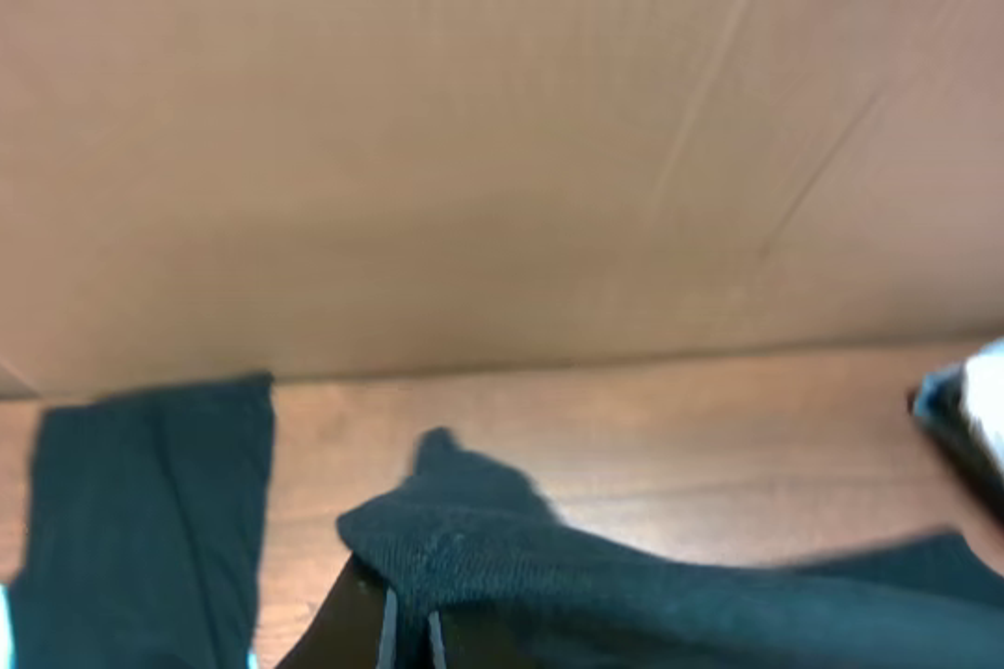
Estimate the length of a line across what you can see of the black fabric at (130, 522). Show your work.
Actual size ≈ 24.2 cm
Edges: (28, 522), (263, 522)
Apparent size = 263 - 28 = 235 px
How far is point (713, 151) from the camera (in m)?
0.459
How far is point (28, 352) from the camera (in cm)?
67.0
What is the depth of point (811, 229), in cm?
54.7
